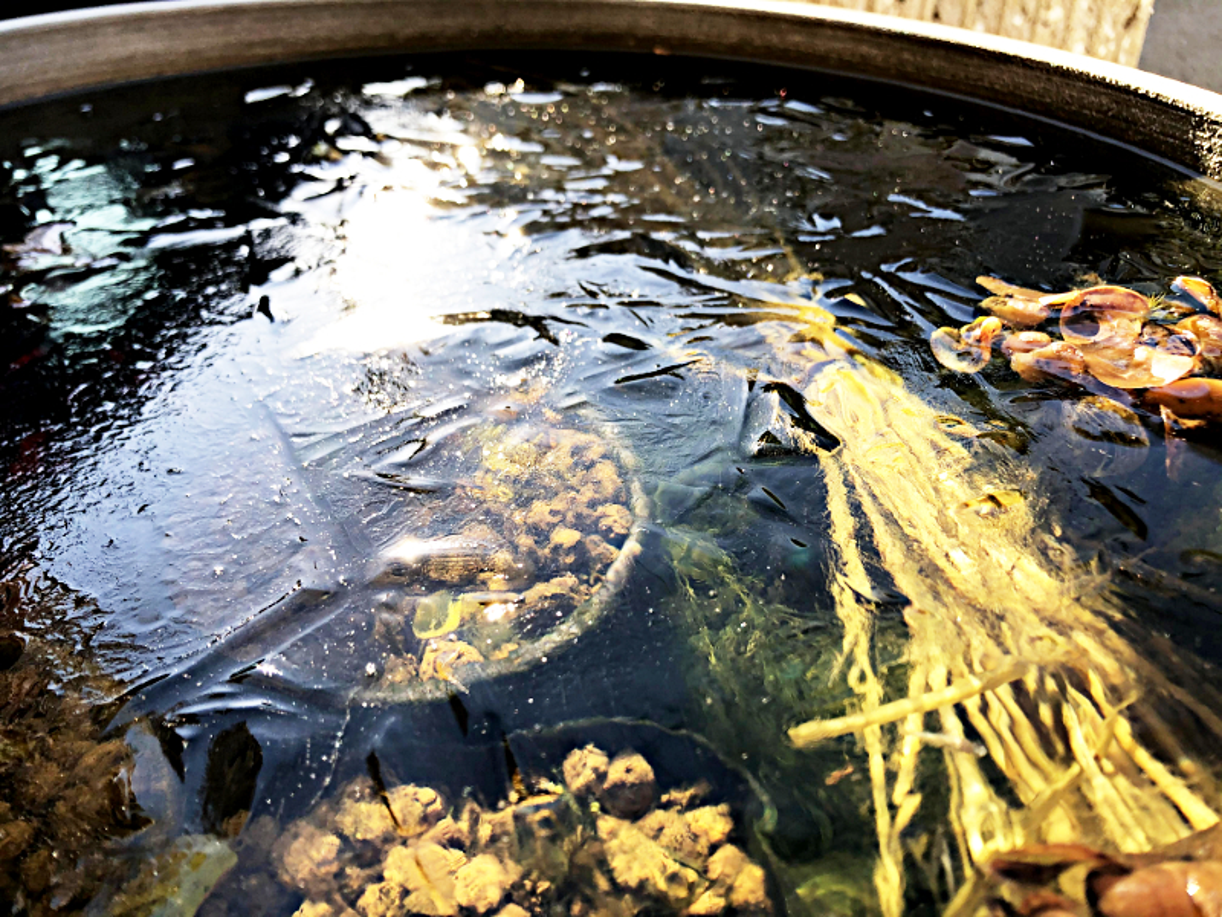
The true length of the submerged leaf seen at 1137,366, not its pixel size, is 3cm.
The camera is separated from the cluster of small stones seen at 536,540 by 28cm.
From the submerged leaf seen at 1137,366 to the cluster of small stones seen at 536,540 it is 20cm.
